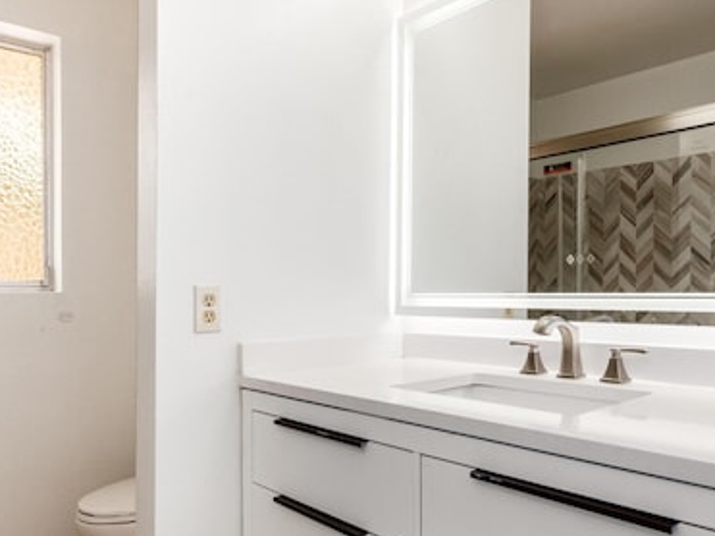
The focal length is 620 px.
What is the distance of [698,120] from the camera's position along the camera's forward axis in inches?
52.5

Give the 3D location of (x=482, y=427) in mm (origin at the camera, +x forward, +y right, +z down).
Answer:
(975, 200, 253)

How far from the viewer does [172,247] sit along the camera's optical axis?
1424 millimetres

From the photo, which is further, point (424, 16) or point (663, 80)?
point (424, 16)

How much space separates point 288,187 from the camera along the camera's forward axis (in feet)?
5.37

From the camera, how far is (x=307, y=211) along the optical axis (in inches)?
66.3

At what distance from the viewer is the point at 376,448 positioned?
1169 mm

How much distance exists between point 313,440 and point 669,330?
82 centimetres

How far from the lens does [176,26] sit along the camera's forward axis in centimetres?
144

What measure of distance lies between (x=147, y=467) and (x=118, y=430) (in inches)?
45.6

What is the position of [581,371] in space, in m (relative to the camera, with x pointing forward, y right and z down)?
(1.38, 0.50, 0.23)

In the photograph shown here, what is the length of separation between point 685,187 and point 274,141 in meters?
0.98

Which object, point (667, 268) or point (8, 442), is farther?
point (8, 442)

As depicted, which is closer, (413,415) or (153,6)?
(413,415)

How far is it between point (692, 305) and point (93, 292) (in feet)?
6.75

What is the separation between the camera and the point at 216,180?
151 centimetres

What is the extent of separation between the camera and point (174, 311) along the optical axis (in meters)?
1.43

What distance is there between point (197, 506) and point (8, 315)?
121 cm

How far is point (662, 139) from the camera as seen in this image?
1395 mm

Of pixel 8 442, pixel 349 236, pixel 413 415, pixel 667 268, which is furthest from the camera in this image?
pixel 8 442

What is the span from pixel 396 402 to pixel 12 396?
1690 mm

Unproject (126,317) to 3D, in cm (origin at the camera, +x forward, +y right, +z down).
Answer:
(249, -92, 20)

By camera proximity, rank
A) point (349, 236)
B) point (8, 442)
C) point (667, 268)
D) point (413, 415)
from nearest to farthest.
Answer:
point (413, 415) → point (667, 268) → point (349, 236) → point (8, 442)
